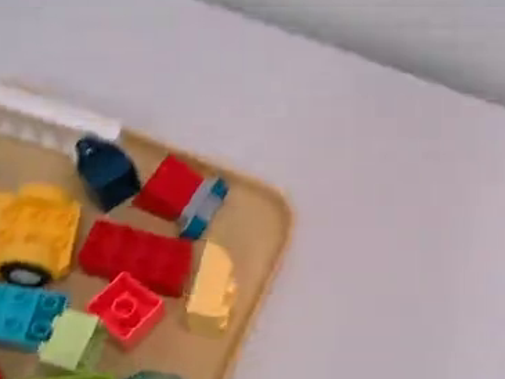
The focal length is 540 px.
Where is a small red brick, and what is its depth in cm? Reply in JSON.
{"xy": [127, 310], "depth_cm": 31.9}
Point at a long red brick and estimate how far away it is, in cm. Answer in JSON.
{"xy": [137, 257], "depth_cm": 32.9}
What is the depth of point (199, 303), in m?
0.310
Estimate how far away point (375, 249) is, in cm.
38.7
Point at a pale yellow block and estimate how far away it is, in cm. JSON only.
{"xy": [210, 289], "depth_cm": 31.6}
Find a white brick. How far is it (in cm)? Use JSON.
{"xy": [49, 119], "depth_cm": 35.5}
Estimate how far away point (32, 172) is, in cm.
37.4
